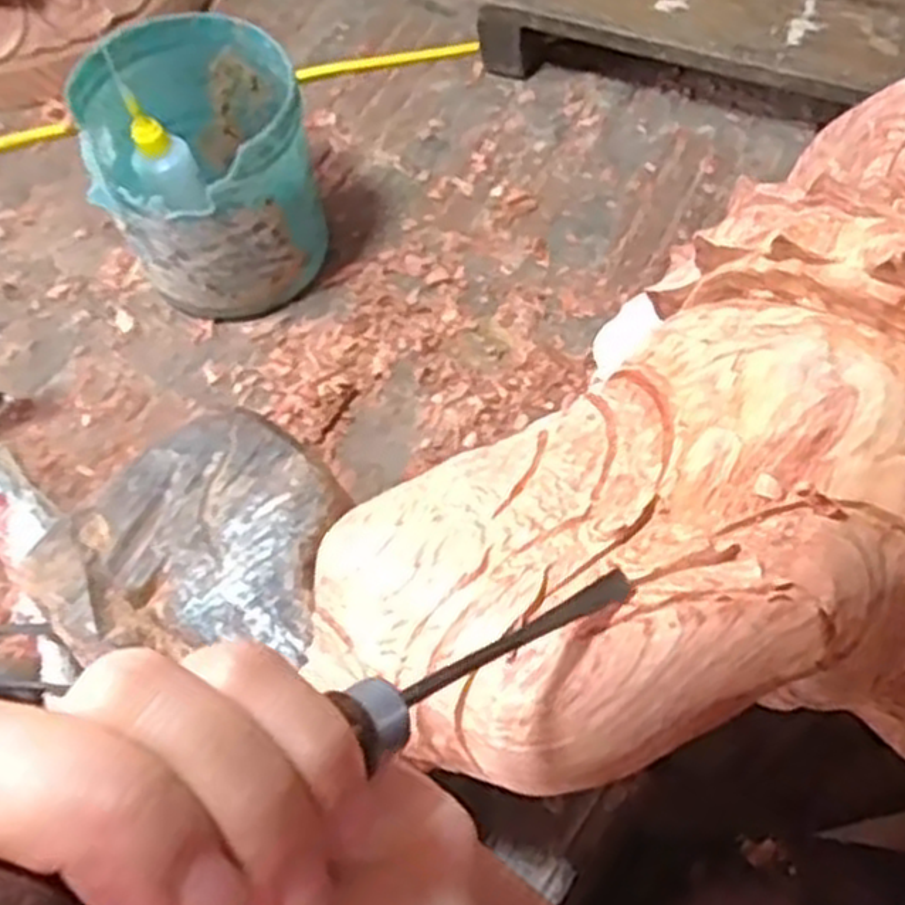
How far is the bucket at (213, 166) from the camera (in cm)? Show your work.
Endpoints: (169, 16), (241, 320)
Actual span ≈ 16.4 cm
Apparent span = sqrt((241 - 169)^2 + (320 - 16)^2) = 312 px
Focal length ≈ 1030 px
Depth = focal length * actual span / apparent span = 1030 * 16.4 / 312 = 54.1 cm
